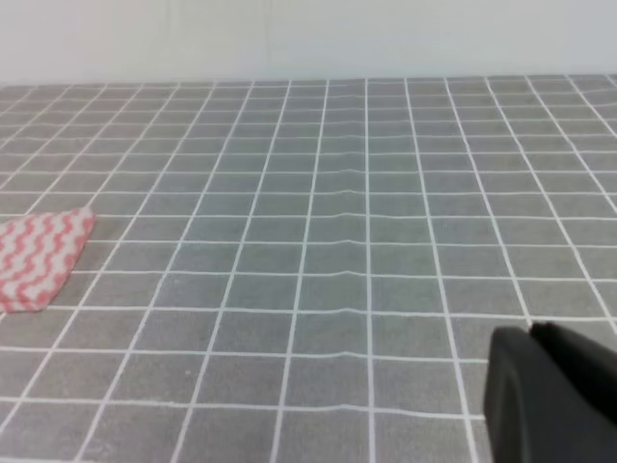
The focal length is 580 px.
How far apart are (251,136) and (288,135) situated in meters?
0.037

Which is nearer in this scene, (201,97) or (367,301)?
(367,301)

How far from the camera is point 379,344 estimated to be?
1.084ft

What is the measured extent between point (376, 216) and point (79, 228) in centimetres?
21.9

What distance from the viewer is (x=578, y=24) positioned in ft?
2.162

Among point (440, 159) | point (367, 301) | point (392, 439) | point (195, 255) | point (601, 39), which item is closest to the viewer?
point (392, 439)

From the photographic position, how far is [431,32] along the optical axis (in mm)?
677

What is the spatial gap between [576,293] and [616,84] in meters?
0.417

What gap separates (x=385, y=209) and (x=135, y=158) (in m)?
0.245

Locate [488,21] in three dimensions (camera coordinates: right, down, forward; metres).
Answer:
(0.213, -0.256, 0.666)

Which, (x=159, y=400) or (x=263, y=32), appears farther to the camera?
(x=263, y=32)

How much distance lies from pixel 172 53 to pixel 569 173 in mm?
471

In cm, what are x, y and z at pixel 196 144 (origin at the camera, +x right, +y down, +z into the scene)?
(-10.0, -10.2, 57.1)

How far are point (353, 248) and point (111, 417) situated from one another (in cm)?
19.5

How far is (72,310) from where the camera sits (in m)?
0.366

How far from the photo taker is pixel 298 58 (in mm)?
705

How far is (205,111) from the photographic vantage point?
0.644 meters

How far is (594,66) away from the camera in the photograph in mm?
681

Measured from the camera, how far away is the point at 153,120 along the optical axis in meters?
0.627

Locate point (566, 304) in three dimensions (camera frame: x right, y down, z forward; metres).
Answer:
(0.160, 0.033, 0.354)

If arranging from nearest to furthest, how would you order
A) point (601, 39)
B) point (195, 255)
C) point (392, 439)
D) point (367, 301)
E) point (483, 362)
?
point (392, 439) → point (483, 362) → point (367, 301) → point (195, 255) → point (601, 39)

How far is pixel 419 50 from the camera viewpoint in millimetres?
688

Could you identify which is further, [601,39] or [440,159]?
[601,39]
